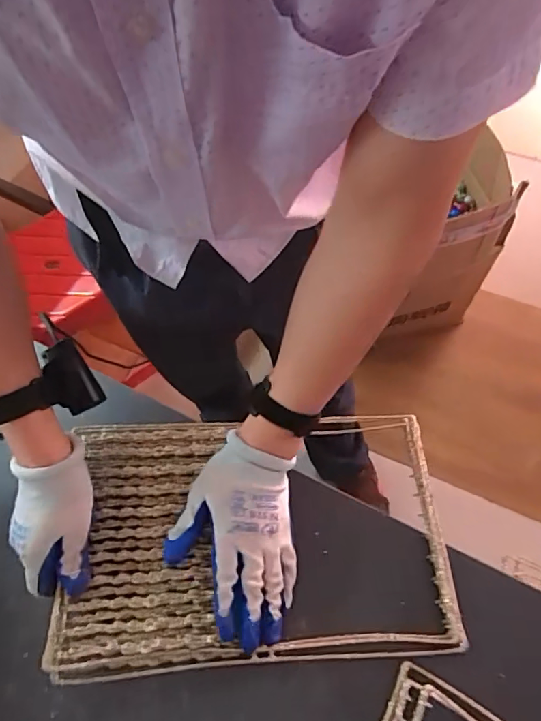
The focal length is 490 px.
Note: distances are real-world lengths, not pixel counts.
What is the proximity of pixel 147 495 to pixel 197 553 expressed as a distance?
0.08 meters

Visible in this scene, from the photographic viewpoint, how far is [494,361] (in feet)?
4.33

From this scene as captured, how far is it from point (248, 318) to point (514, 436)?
0.86 meters

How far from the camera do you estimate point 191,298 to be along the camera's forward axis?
0.64m

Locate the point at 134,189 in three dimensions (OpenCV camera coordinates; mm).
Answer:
(-95, -120, 346)

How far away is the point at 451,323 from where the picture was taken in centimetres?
136.7

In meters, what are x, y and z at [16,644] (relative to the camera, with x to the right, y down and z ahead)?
(-0.245, 0.273, 0.468)

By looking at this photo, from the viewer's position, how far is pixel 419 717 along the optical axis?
0.40 metres

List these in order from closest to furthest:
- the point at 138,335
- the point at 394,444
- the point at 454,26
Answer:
the point at 454,26
the point at 138,335
the point at 394,444

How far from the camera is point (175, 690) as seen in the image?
0.44 metres

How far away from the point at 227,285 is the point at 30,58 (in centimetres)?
38.7

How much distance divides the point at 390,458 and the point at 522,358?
484 mm

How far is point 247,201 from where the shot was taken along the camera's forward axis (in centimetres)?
37.3

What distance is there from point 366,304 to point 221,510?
226mm

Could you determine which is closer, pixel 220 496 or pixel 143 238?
pixel 220 496

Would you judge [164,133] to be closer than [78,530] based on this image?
Yes

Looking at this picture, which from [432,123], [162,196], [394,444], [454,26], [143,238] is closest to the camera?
[454,26]

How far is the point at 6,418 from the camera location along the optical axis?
412 millimetres

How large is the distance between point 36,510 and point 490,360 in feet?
3.96

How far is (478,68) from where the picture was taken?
239mm

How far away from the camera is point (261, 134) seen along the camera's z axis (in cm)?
29.1

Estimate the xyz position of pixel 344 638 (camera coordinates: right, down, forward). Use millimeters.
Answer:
(68, 257, 451)

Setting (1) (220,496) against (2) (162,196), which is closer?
(2) (162,196)
